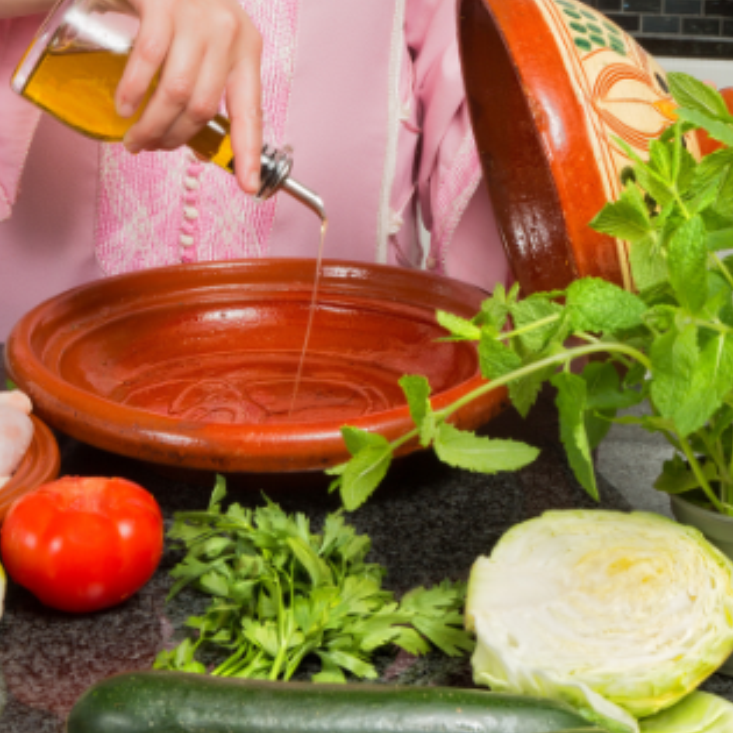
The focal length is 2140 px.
Q: What is the distance between the halved cabbage at (603, 613) and the small clay bowl at (245, 361), measured point to point?
A: 39.6 centimeters
Q: how long is the small clay bowl at (245, 361) actually, not in the image
A: 28.0 centimeters
Q: Can you tell how far the small clay bowl at (245, 361) is from the camera?
A: 130.9 centimeters
Q: Which lies at the greater depth: the painted tagine lid at (554, 124) or the halved cabbage at (603, 613)?
A: the painted tagine lid
Q: I need the actual distance from the painted tagine lid at (554, 124) to the parsley bunch at (299, 596), not the on-screen one.
A: 28.7 centimeters
